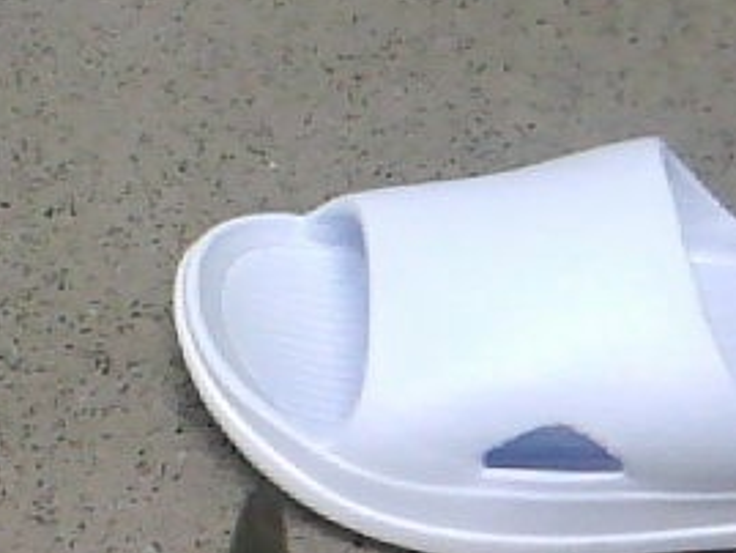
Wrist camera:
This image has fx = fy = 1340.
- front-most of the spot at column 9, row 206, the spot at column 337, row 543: spot at column 337, row 543
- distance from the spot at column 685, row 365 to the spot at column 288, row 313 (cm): 10.0
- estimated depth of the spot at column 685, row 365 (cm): 30.1
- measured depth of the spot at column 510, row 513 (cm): 30.9
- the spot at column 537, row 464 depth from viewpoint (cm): 30.7
